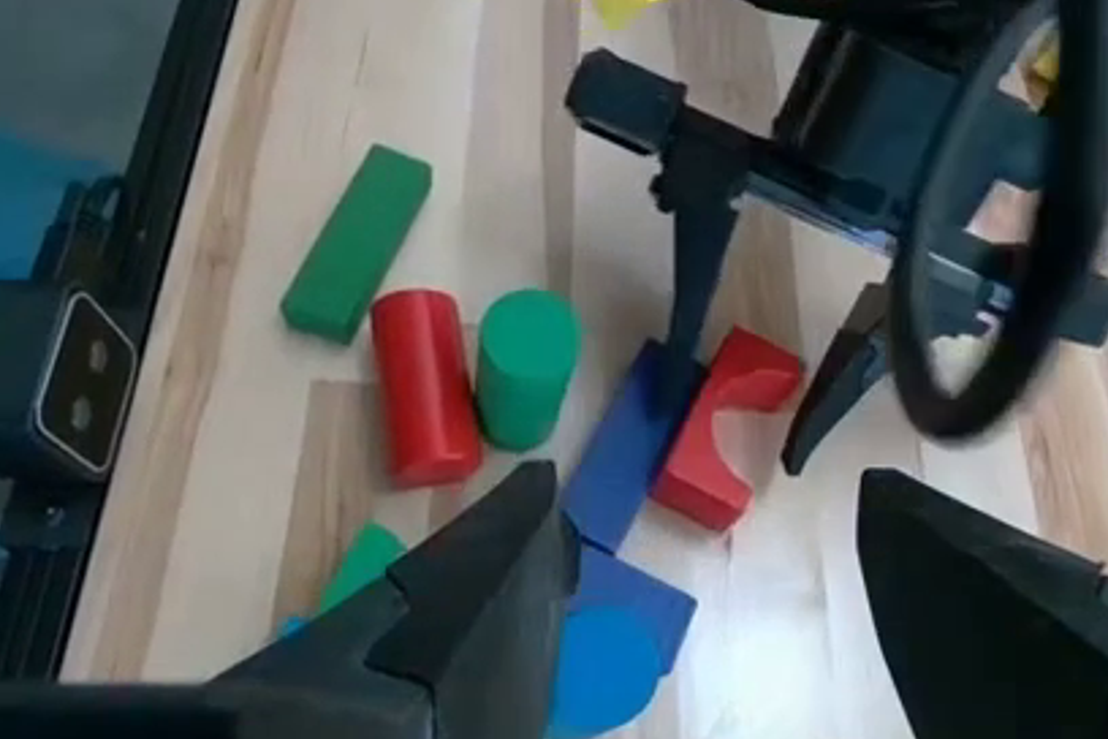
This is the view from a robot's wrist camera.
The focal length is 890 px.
In pixel coordinates where y counts downward from the top row, which of the green bar or the red cylinder @ <422, 387> has the smaller y value?
Options: the green bar | the red cylinder
Answer:
the green bar
If the goal is to get the green bar farther from the photo's vertical midline, should I tap its right or left side?
Options: left | right
Answer:
right
In standard image coordinates, is the x value of the green bar greater than half the image width?
Options: yes | no
Answer:
no
